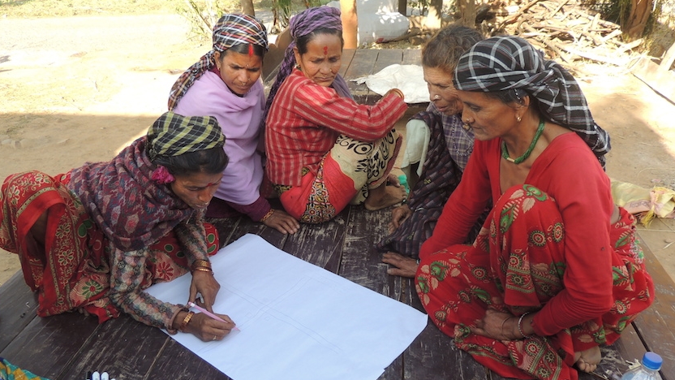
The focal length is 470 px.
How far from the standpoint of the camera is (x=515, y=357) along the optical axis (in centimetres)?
144

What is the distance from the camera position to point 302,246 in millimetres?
2131

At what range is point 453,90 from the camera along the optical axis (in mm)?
1683

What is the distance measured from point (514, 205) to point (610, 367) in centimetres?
66

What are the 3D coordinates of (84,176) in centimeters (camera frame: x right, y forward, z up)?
(-90, 169, 5)

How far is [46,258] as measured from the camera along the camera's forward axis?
163 cm

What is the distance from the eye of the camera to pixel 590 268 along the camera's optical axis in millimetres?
1219

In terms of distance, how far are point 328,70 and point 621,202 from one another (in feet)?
7.13

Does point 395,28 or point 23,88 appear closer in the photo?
point 23,88

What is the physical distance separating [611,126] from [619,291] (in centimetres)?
351

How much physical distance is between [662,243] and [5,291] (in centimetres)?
348

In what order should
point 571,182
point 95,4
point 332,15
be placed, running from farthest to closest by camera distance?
point 95,4, point 332,15, point 571,182

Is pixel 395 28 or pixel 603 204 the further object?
pixel 395 28

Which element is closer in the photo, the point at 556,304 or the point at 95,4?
the point at 556,304

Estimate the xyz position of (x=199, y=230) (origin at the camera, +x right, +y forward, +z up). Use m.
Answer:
(-0.54, 1.87, -0.16)

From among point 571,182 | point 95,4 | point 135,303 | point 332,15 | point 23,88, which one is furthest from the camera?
point 95,4

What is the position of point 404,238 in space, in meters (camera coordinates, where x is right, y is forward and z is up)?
(0.29, 2.02, -0.21)

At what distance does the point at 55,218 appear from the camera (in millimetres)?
1560

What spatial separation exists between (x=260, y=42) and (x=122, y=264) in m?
1.08

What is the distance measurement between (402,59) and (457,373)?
3.64 meters

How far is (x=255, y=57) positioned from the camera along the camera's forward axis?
2067 millimetres

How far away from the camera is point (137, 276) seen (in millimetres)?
1622

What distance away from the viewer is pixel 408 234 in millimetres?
2028
